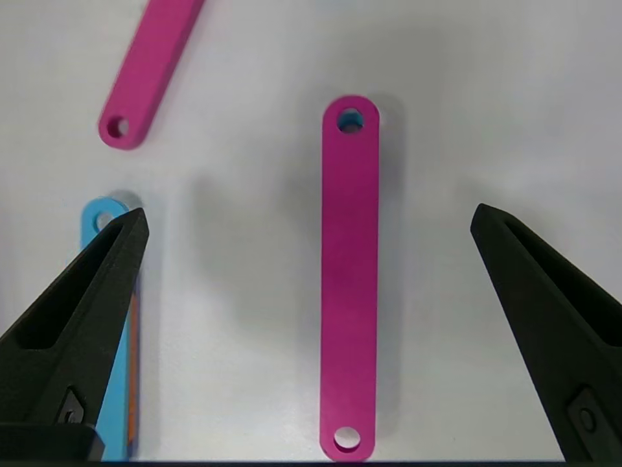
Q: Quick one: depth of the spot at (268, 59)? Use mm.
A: 163 mm.
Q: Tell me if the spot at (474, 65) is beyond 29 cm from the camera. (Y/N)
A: N.
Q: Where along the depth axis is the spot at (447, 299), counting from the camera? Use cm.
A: 15.7 cm.
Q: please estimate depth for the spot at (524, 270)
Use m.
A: 0.103 m.
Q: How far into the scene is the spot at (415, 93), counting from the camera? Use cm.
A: 15.9 cm.
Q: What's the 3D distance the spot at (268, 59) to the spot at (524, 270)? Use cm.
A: 11.7 cm.
